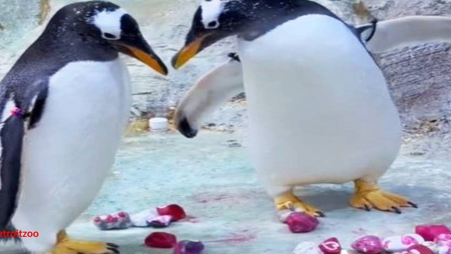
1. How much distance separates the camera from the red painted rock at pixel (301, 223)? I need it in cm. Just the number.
233.2
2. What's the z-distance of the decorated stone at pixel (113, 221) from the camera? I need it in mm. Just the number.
2405
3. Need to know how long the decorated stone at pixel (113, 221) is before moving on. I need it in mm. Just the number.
62
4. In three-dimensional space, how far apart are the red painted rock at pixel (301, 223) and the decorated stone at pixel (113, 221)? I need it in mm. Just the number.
310
